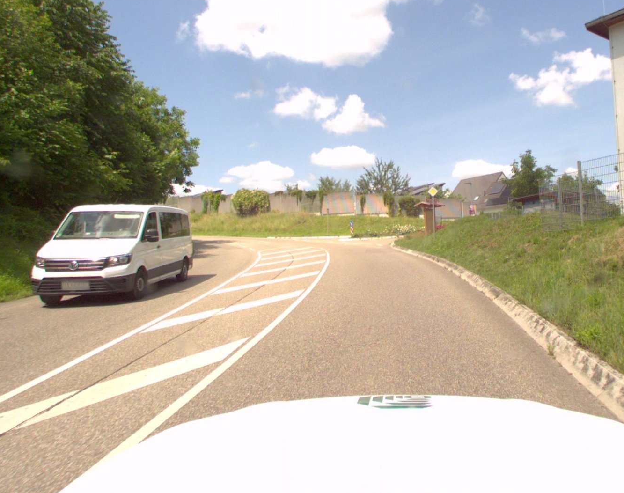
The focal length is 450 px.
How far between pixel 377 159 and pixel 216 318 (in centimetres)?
6075

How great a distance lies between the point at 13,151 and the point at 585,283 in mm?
16555

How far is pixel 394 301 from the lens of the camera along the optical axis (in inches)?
369

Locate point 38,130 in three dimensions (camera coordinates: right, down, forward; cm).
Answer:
(-928, -404, 1758)

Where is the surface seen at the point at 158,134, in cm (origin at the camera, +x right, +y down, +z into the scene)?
(-1227, -935, 4024)

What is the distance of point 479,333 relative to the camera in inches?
251

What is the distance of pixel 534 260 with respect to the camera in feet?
32.7

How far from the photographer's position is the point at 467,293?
9837 mm

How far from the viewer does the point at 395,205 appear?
60.0m

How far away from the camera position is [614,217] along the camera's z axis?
372 inches

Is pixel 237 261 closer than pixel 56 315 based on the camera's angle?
No

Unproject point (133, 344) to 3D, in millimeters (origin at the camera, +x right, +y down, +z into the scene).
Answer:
(-2405, 1334, 6978)

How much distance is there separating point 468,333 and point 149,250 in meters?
8.38

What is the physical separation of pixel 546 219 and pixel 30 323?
13.7m

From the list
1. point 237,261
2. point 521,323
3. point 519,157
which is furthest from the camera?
point 519,157

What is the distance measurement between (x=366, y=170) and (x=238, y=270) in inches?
1989

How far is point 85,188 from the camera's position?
1957 cm

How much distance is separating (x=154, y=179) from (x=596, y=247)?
27536 mm

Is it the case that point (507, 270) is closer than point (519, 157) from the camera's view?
Yes

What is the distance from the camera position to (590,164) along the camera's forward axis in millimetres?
9751

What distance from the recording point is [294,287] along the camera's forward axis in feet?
41.1

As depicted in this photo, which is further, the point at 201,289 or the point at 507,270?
the point at 201,289

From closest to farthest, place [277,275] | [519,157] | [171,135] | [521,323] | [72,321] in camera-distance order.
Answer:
[521,323]
[72,321]
[277,275]
[519,157]
[171,135]
